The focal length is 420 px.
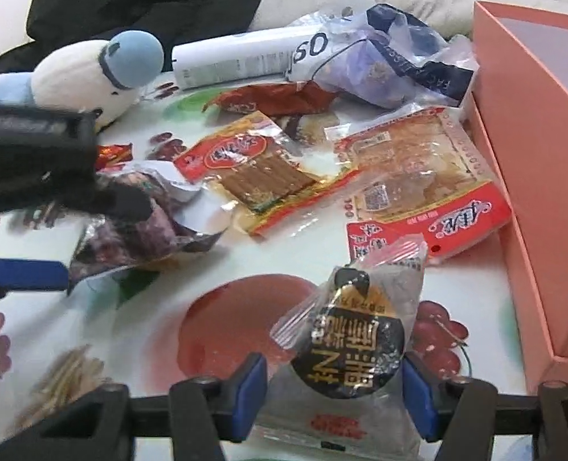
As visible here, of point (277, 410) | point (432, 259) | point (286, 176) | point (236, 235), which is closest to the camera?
point (277, 410)

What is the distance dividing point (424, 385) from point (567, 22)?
16.47 inches

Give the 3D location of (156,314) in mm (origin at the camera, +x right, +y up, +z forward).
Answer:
(-75, -48, 237)

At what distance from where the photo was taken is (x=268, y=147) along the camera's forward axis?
359mm

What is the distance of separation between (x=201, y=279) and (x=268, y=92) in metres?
0.224

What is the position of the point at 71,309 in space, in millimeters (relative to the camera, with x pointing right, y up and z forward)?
(-139, -48, 247)

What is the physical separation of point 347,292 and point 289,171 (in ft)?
0.696

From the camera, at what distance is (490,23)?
0.276 meters

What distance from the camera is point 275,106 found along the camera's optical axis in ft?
1.360

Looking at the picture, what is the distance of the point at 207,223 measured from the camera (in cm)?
26.2

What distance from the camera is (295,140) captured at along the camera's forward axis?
1.244 ft

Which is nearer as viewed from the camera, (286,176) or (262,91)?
(286,176)

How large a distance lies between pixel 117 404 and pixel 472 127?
351mm

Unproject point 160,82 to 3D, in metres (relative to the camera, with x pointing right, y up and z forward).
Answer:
(-0.182, 0.216, 0.572)

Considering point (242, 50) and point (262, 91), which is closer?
point (262, 91)

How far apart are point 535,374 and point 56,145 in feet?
0.727

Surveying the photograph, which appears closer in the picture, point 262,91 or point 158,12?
point 262,91

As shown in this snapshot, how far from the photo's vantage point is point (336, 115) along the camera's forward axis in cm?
40.8

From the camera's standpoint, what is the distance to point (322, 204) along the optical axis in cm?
30.3

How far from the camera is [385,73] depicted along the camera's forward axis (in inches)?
14.04

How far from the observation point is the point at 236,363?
20.4 centimetres

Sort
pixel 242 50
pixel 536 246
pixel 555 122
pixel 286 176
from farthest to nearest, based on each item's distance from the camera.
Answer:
pixel 242 50, pixel 286 176, pixel 536 246, pixel 555 122

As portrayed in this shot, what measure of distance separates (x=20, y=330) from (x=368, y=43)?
37.4 centimetres
